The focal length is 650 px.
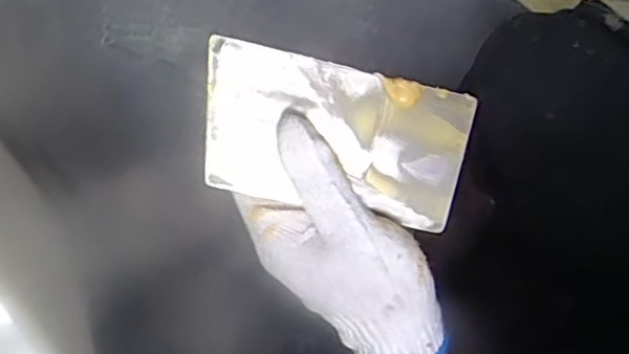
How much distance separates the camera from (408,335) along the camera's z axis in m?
0.34

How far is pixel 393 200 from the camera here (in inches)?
13.61

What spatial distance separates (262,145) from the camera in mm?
335

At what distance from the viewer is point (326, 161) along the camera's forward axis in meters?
0.32

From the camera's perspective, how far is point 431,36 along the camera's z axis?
42.04 inches

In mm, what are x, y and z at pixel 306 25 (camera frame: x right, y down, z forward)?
(-13, -244, 1053)

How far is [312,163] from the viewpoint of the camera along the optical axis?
0.32 metres

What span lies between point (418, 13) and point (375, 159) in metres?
0.75

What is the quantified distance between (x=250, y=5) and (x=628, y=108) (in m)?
0.65

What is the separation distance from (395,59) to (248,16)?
25.6 cm

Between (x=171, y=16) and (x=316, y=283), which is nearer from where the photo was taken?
(x=316, y=283)

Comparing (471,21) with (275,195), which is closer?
(275,195)

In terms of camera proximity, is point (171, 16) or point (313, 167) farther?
point (171, 16)

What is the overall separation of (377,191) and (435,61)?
804 mm

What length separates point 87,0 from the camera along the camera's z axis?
98.1 centimetres

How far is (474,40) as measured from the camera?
1.07m

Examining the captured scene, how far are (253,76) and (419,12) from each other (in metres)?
0.76

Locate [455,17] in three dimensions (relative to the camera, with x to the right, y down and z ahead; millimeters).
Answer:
(224, -254, 1039)

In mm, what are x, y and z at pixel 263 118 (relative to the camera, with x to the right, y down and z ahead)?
(-26, -30, 332)

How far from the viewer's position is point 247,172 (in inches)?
13.23

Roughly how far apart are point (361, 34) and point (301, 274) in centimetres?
79.0
